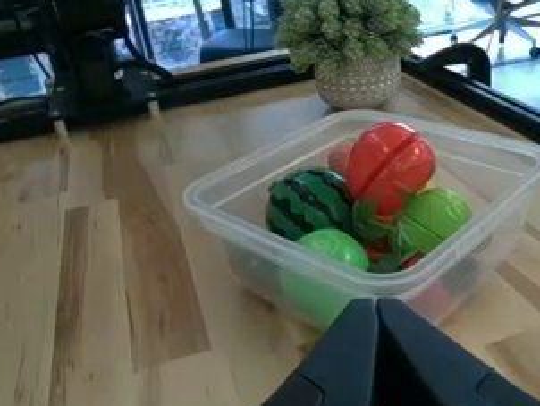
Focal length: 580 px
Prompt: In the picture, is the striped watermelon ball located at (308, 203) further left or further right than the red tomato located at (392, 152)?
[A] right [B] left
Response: B

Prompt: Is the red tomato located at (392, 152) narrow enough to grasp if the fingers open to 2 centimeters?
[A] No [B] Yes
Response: A

